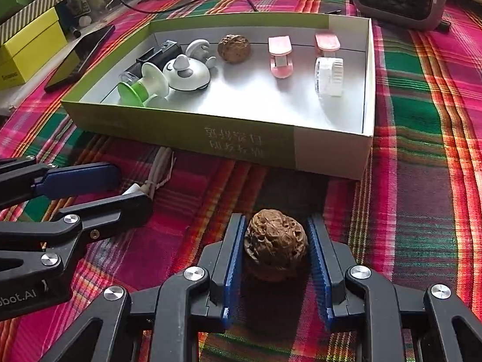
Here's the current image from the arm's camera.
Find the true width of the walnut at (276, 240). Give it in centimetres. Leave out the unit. 2.5
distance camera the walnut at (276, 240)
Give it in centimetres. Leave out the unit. 9.8
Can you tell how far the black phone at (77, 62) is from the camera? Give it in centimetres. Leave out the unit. 29.7
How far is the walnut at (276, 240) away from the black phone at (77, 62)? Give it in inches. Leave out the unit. 15.1
